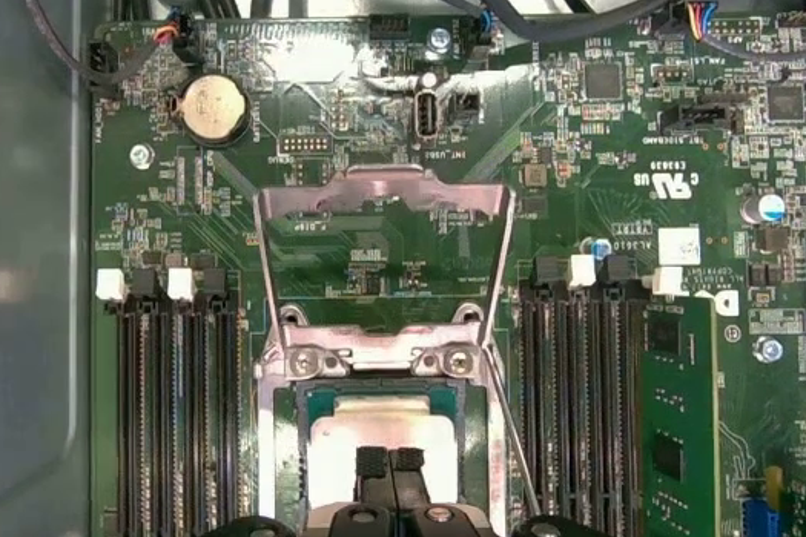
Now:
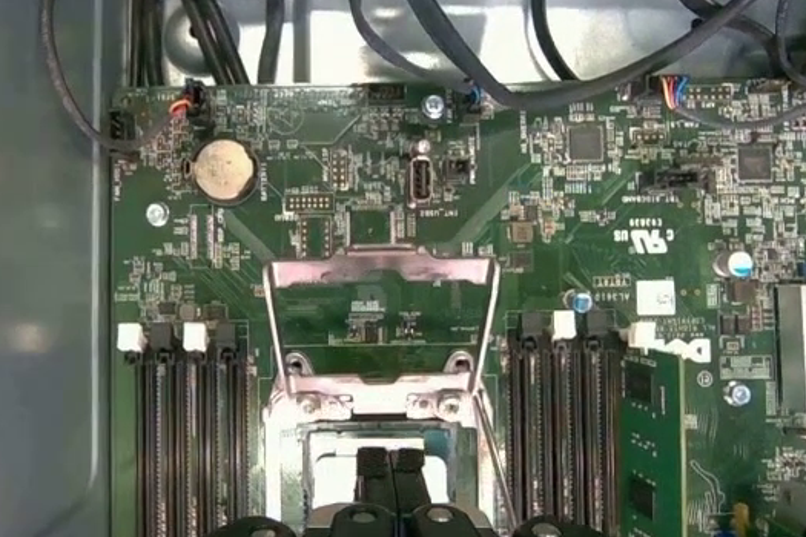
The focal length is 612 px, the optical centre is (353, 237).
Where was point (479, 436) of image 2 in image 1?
[490, 394]
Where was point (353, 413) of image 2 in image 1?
[353, 369]
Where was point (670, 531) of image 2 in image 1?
[700, 492]
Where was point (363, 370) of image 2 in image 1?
[363, 323]
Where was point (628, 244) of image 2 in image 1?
[649, 189]
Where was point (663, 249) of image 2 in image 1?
[687, 194]
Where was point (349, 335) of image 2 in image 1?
[348, 286]
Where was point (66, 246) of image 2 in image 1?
[40, 182]
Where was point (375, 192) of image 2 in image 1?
[376, 132]
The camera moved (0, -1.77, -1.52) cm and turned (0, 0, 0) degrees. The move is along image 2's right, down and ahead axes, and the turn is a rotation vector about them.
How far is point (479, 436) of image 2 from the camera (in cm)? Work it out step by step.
Match in image 1: (490, 394)
Lens distortion: small
With the camera's turn undone = (490, 394) rotated by (0, 0, 0) degrees = (490, 394)
Parallax in y = 394 - 436 = -42 px
Pixels from centre = 394 - 237 = 157 px
Depth = (focal length * move down - pixels from centre * move ahead) / parallax = (612 * (-1.77) - 157 * (-1.52)) / (-42) = (-1083.24 - (-238.64)) / (-42) = -844.6 / (-42) = 20.1 cm
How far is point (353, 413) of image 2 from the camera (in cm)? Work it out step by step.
Match in image 1: (353, 369)
Lens distortion: small
With the camera's turn undone = (353, 369) rotated by (0, 0, 0) degrees = (353, 369)
Parallax in y = 369 - 413 = -44 px
Pixels from centre = 369 - 237 = 132 px
Depth = (focal length * move down - pixels from centre * move ahead) / parallax = (612 * (-1.77) - 132 * (-1.52)) / (-44) = (-1083.24 - (-200.64)) / (-44) = -882.6 / (-44) = 20.1 cm
